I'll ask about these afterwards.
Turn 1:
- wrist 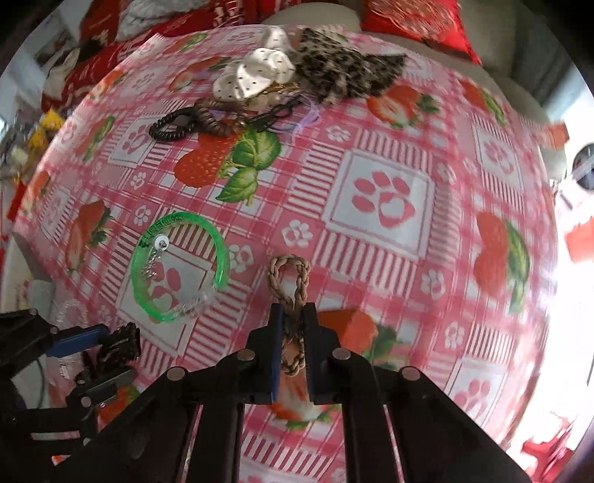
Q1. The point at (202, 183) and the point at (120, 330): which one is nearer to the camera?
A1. The point at (120, 330)

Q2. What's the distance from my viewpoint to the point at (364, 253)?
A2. Approx. 141 mm

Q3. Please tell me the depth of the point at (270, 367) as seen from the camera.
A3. Approx. 74 mm

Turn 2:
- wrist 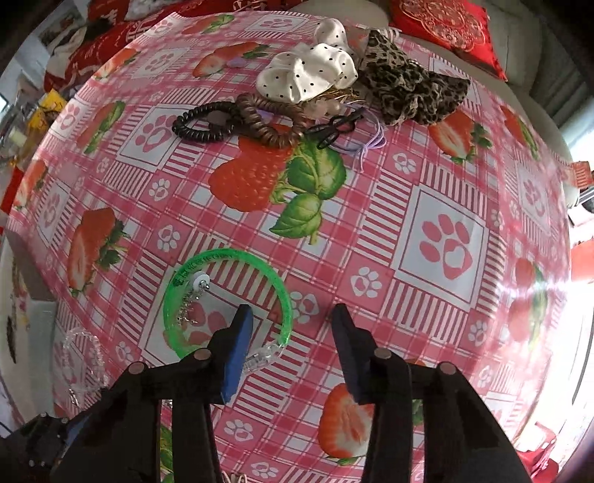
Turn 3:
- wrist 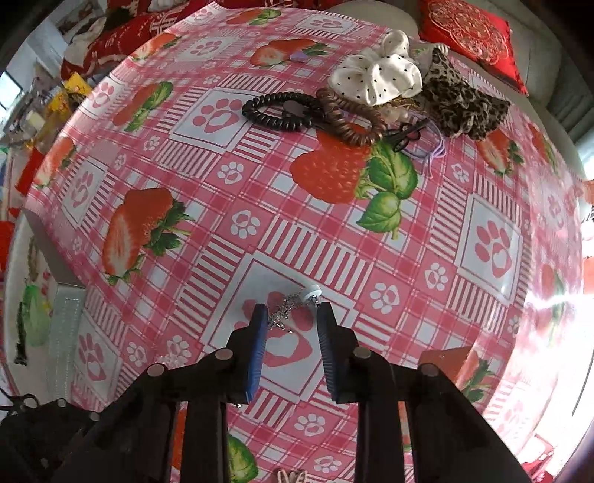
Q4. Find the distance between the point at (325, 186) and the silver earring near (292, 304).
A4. Approx. 79 mm

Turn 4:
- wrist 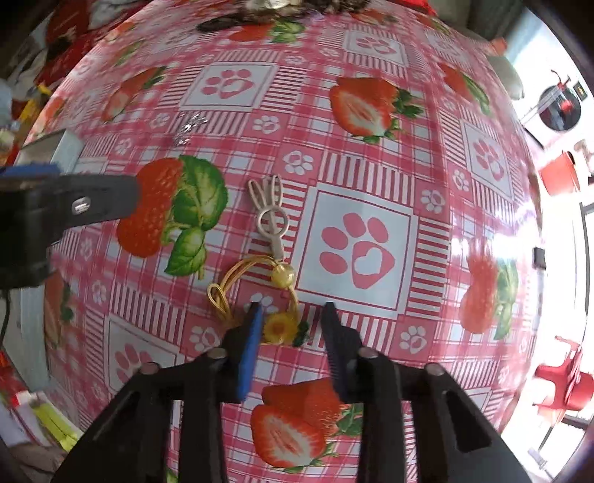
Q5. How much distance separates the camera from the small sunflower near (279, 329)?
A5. Approx. 122 mm

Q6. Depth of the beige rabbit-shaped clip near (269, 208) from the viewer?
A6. Approx. 134 mm

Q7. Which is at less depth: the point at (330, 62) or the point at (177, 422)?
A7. The point at (177, 422)

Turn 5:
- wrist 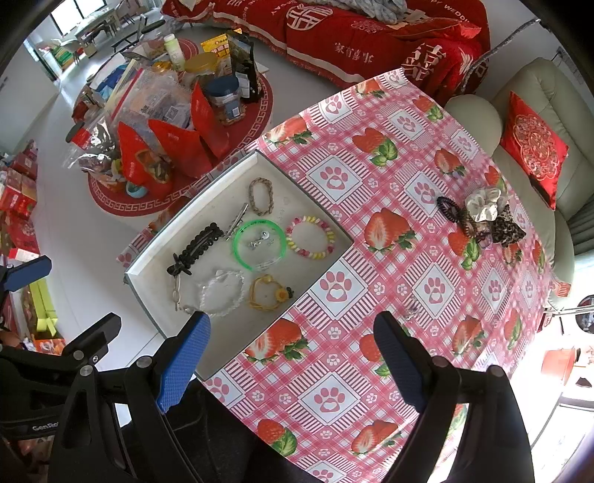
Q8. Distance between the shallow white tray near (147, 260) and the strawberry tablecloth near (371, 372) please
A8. Approx. 397 mm

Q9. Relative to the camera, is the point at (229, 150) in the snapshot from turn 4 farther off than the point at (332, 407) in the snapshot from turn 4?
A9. Yes

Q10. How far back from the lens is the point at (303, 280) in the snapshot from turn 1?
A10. Approx. 131 mm

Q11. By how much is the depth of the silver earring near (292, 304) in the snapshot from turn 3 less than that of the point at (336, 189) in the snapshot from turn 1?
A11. 23 mm

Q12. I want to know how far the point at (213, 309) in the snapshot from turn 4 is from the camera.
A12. Approx. 128 mm

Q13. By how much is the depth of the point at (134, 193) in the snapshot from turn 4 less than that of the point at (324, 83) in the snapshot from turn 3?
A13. 87 mm

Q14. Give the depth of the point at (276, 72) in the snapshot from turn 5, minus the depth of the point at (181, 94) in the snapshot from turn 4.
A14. 943 mm

